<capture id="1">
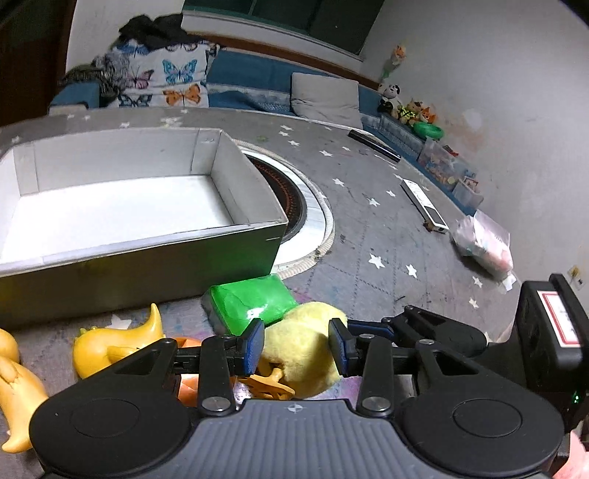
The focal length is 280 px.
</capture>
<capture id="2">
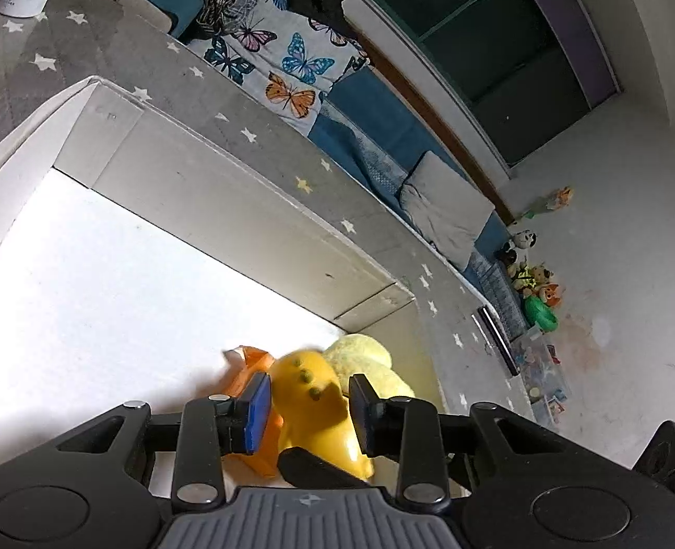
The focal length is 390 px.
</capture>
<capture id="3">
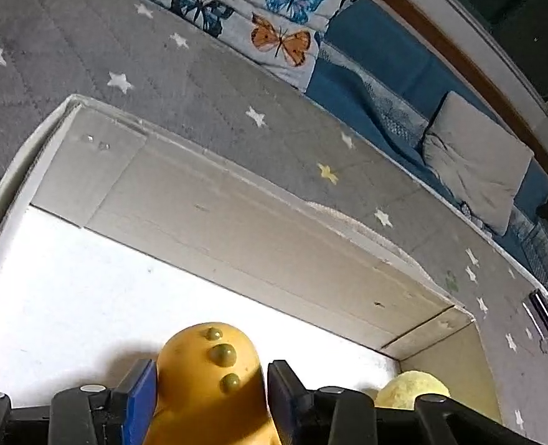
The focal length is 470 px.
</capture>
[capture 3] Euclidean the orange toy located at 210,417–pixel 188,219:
10.5 cm
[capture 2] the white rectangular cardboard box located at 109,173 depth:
18.8 cm
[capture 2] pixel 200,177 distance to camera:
20.6 cm
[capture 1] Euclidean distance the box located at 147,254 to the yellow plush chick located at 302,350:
11.1 cm
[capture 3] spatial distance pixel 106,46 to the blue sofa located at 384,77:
168.5 cm
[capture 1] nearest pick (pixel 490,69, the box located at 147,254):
the box located at 147,254
